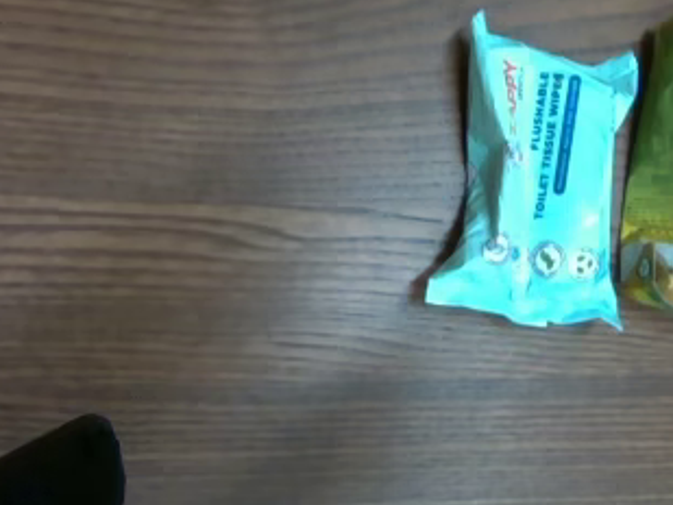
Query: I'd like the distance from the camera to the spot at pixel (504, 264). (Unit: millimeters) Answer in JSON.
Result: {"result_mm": 274}
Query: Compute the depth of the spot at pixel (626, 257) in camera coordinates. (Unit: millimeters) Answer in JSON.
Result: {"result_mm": 295}
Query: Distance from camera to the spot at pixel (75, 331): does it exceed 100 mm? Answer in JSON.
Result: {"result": true}
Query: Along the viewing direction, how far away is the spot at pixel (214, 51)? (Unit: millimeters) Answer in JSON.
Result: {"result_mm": 306}
